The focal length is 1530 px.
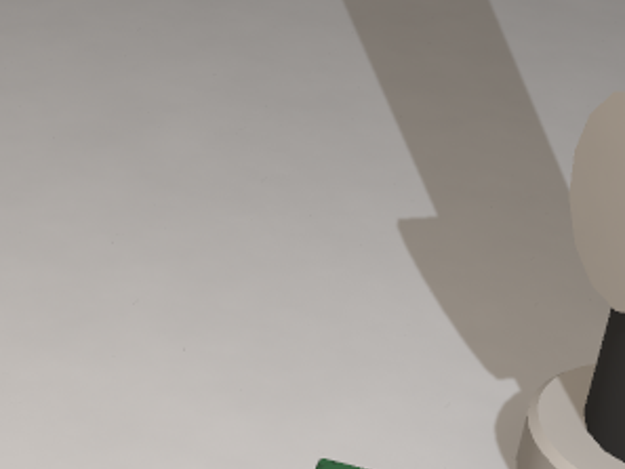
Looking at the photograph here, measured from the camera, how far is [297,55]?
1.152 m

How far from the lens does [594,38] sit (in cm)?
126.9

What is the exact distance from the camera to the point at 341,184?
0.972 metres

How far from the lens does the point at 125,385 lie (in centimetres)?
74.7
